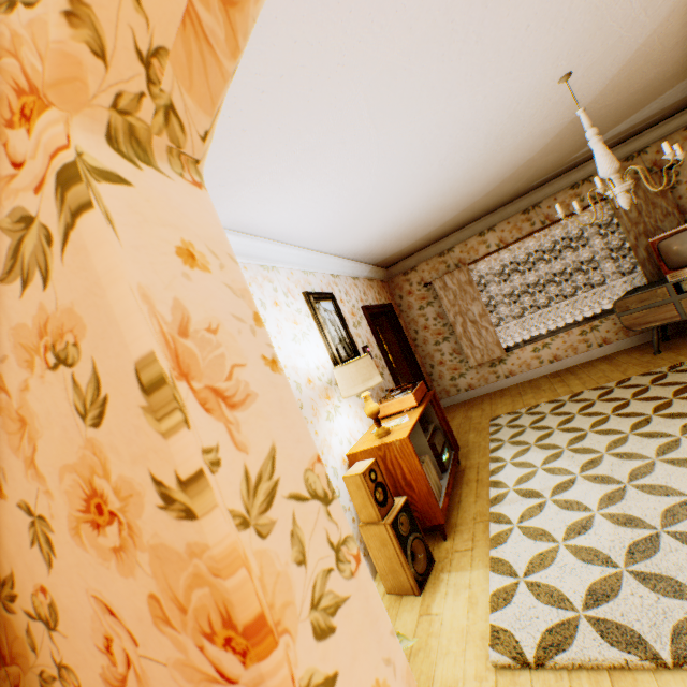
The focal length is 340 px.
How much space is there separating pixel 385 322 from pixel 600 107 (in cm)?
412

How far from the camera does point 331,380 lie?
3631 mm

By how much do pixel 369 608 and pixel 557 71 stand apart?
372cm

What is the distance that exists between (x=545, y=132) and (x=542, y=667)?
4647 millimetres

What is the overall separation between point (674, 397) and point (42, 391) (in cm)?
510

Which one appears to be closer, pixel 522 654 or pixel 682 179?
pixel 522 654

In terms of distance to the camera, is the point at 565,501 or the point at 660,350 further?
the point at 660,350

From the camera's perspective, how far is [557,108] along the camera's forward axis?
3.36m

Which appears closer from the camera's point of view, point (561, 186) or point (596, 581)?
point (596, 581)

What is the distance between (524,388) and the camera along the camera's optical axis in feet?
20.5

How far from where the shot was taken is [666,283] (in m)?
4.81

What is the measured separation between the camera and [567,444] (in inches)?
143

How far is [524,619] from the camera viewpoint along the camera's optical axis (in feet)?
6.43

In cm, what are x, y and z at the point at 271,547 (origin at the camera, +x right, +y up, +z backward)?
(-11, -31, -52)

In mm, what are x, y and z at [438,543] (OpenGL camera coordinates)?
(830, -1748, -3000)

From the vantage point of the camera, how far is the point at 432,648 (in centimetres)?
207

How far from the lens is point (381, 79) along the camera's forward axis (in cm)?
199

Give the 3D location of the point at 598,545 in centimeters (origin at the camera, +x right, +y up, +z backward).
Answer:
(165, -131, -222)

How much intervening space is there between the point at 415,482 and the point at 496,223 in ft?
17.7

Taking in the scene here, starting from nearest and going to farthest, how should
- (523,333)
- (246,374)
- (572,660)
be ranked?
(246,374), (572,660), (523,333)

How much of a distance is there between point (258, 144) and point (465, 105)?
65.3 inches

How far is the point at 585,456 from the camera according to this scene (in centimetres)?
327

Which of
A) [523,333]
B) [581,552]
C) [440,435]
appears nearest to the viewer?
[581,552]
